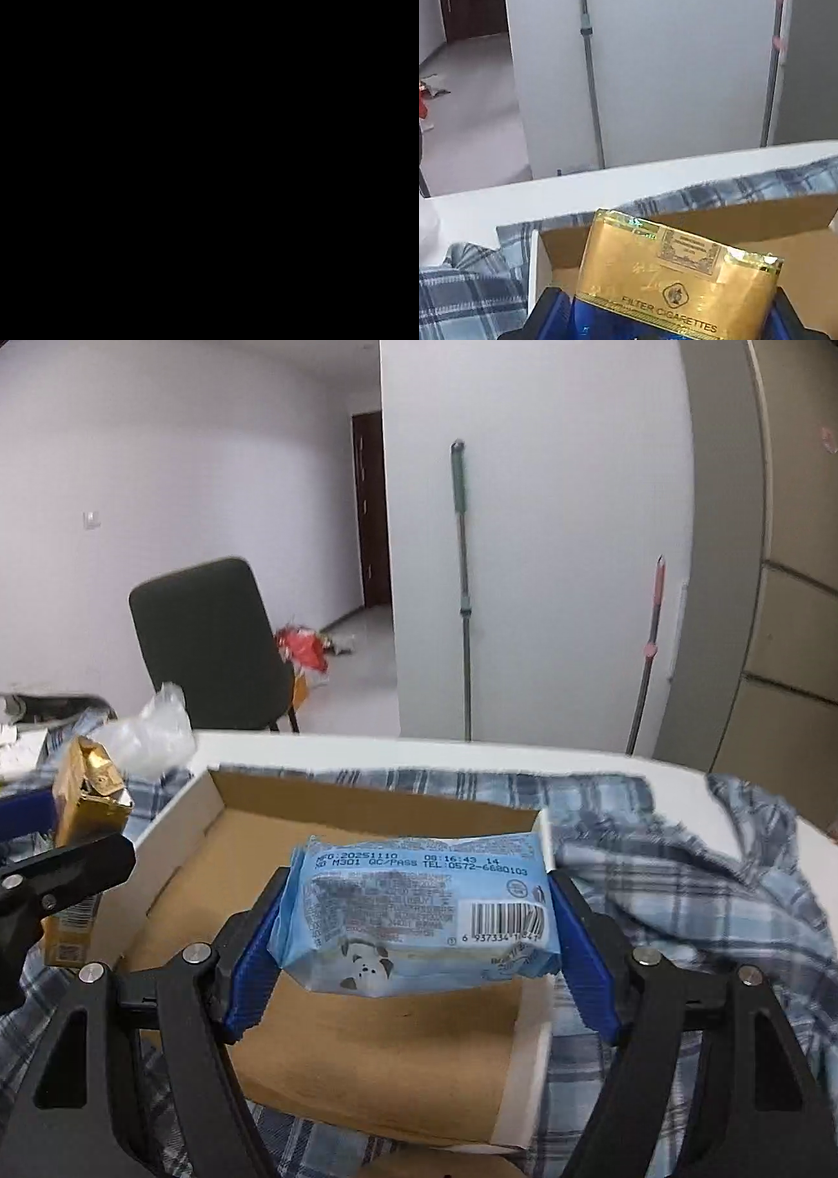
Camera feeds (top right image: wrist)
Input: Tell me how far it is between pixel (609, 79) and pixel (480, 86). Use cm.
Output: 166.2 centimetres
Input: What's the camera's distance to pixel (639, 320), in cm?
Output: 10.1 centimetres
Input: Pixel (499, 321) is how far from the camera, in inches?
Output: 9.0 inches
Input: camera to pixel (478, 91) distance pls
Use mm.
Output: 2566 millimetres
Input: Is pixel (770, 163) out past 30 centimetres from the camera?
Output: yes
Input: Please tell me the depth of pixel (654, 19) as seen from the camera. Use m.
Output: 1.224 metres
